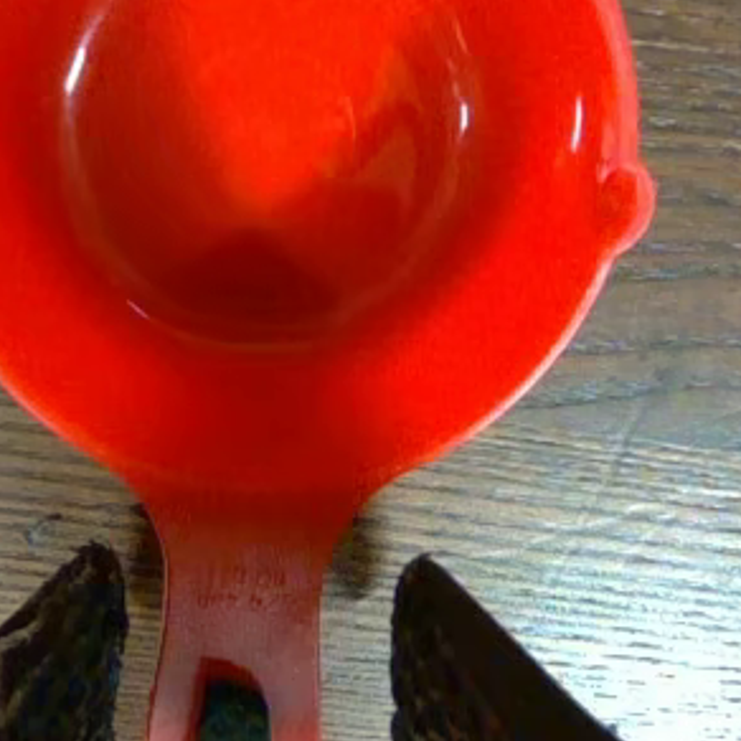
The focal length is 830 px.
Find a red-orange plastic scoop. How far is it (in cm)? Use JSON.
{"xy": [262, 173], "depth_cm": 9.1}
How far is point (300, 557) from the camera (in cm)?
8.2
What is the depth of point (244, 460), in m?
0.081
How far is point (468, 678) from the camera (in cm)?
6.5
